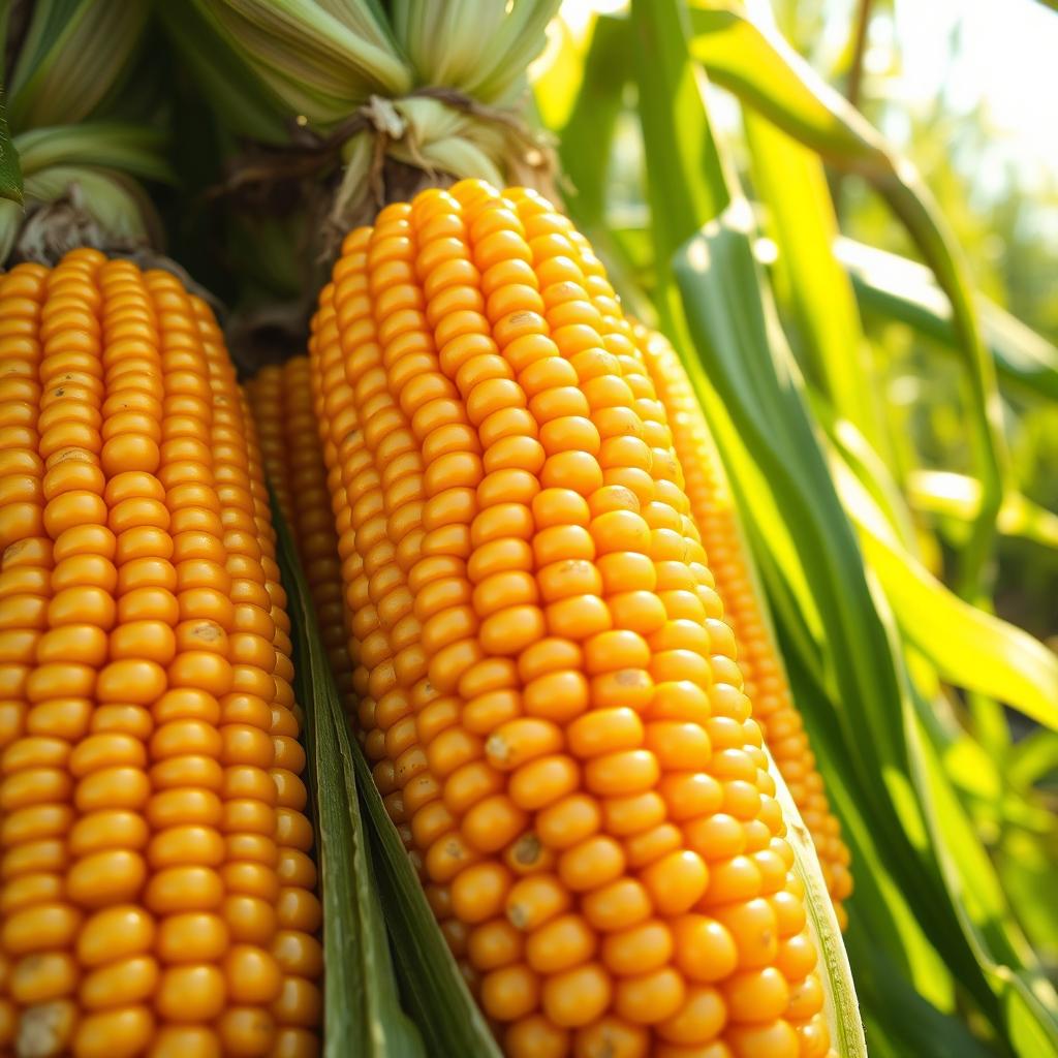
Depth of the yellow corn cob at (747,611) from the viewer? roughly 28.5 cm
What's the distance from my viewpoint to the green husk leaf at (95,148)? roughly 28.8 cm
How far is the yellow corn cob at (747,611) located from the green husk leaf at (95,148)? roughly 17.7 cm
